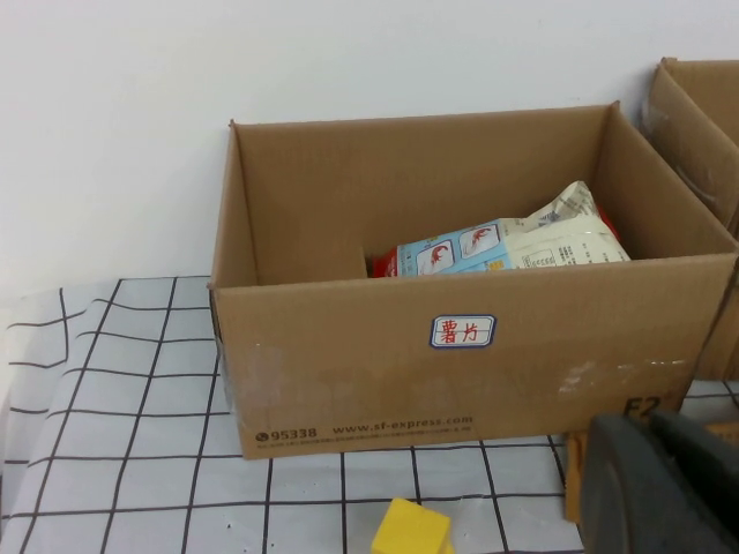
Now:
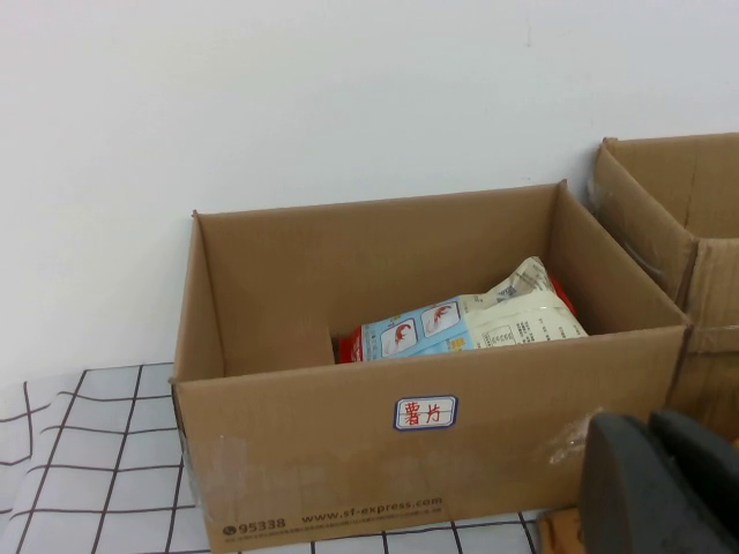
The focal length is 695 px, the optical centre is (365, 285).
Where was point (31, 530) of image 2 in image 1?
[68, 429]
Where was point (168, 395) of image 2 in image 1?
[202, 305]
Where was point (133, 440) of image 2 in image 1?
[168, 348]
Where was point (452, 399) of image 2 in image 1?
[490, 319]
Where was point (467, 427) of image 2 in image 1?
[503, 348]
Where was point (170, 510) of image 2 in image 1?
[203, 416]
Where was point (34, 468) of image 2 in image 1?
[69, 370]
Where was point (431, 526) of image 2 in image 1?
[459, 444]
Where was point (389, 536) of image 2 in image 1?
[418, 451]
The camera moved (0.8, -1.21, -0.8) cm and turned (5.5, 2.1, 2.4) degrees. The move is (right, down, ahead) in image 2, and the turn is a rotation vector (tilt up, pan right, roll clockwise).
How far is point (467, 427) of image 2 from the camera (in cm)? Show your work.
Same point in image 1: (503, 348)
Lens distortion: small
Without the rotation = (503, 348) rotated by (-5.5, -2.1, -2.4) degrees = (482, 410)
Disparity in y = 410 - 427 = -17 px
Pixels from centre = 410 - 285 = 125 px
Depth = (focal length * move down - pixels from centre * move ahead) / disparity = (695 * (-1.21) - 125 * (-0.8)) / (-17) = (-840.95 - (-100)) / (-17) = -740.95 / (-17) = 43.6 cm
